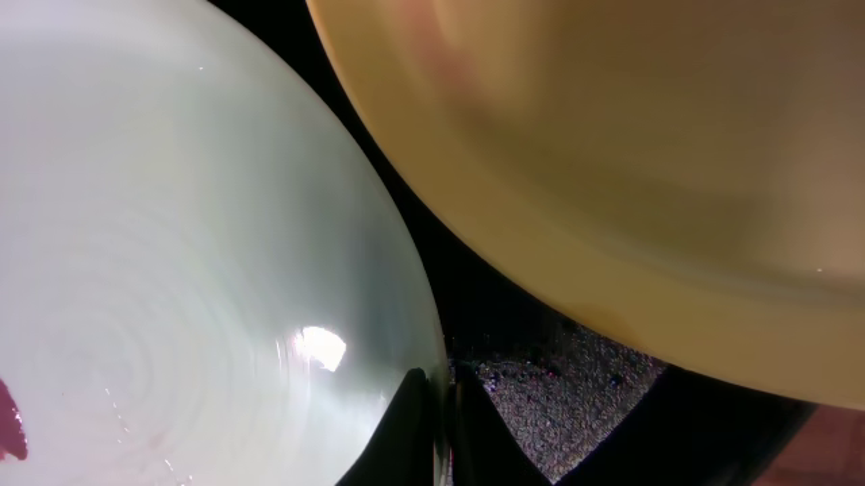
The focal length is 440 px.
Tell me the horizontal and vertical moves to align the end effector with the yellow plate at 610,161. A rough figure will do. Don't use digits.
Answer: Right thirty-six millimetres, up forty-nine millimetres
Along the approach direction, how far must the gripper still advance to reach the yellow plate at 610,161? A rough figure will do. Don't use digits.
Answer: Fourteen millimetres
